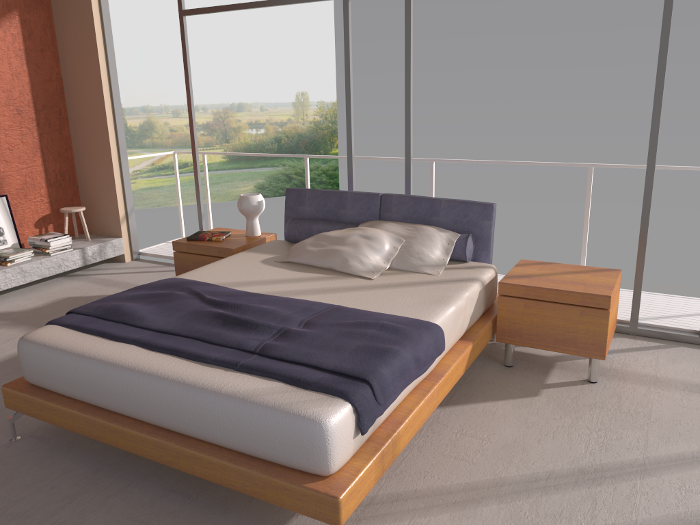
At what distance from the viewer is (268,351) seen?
2653mm

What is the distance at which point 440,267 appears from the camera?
385 cm

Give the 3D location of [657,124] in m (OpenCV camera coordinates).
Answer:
(1.94, -0.87, 3.82)

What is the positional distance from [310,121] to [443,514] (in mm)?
22709

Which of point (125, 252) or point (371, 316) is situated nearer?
point (371, 316)

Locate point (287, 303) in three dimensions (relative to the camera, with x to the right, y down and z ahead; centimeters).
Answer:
(-34, 22, 327)

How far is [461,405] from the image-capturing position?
132 inches

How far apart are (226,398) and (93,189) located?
476 cm

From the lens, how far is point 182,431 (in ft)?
8.26

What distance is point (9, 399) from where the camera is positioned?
9.96ft

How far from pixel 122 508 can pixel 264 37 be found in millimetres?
22330

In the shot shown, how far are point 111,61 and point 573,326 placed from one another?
196 inches

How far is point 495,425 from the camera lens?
10.3 feet

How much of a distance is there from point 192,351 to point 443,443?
4.25 feet

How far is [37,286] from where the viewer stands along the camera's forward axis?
18.7ft

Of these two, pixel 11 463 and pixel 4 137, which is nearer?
pixel 11 463

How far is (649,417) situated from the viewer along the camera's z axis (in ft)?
10.4

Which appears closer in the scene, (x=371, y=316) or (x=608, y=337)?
(x=371, y=316)

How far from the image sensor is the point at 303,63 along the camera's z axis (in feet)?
77.0

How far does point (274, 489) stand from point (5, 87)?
16.9 ft

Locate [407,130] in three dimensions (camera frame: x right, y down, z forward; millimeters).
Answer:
(445, -1020, 4674)

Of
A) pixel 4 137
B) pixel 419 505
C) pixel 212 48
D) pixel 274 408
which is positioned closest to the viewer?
pixel 274 408

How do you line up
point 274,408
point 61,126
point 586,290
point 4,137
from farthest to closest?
point 61,126
point 4,137
point 586,290
point 274,408
